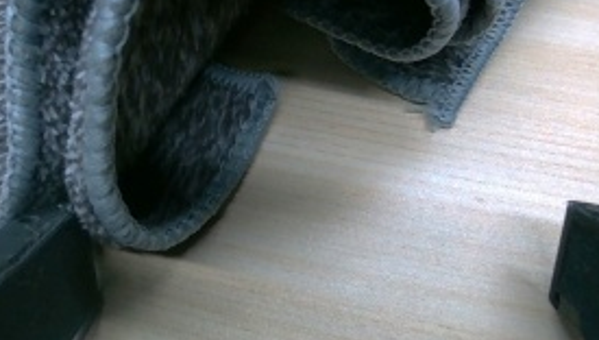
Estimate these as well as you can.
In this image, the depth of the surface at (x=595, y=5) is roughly 143 millimeters.
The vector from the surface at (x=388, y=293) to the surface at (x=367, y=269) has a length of 7 millimeters.
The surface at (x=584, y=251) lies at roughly 78 millimeters from the camera.
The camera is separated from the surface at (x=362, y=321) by 96 millimeters.
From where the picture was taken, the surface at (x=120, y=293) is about 97 millimeters away.
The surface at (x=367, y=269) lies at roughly 102 millimeters from the camera.
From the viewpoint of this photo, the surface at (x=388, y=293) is 99 millimeters away.
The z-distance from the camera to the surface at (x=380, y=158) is 115 millimeters.
